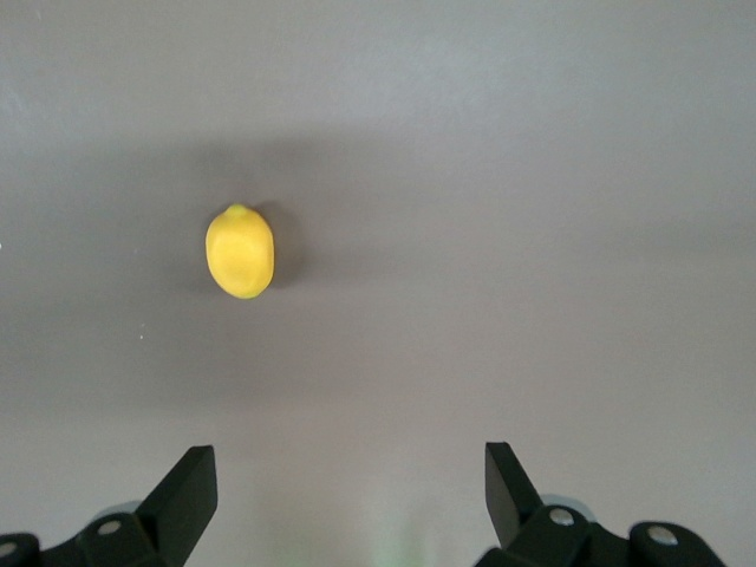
1. Tell me the width of the lemon near 240,236 in the real world. In centimetres, please. A rough figure will do.
About 6 centimeters.
2. In the real world, how long is the lemon near 240,236, in centimetres? A rough figure will do.
About 9 centimeters.
